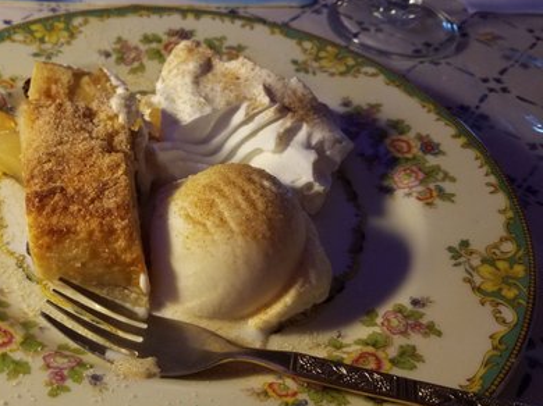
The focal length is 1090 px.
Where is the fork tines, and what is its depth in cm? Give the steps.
Location: (92, 320)
Edge pixels: (45, 294), (138, 344)
Size in the image = √((138 − 45)² + (344 − 294)²) = 106 px
Real size ≈ 3.7 cm
Distance from the camera = focal length × real size / size in the image = 1090 × 3.7 / 106 = 38.0 cm
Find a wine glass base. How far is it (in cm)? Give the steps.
Location: (393, 27)
Edge pixels: (329, 13), (458, 41)
Size in the image = √((458 − 329)² + (41 − 13)²) = 132 px
Real size ≈ 6.6 cm
Distance from the camera = focal length × real size / size in the image = 1090 × 6.6 / 132 = 54.5 cm
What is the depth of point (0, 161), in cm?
42.4
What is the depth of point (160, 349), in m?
0.367
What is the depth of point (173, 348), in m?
0.367
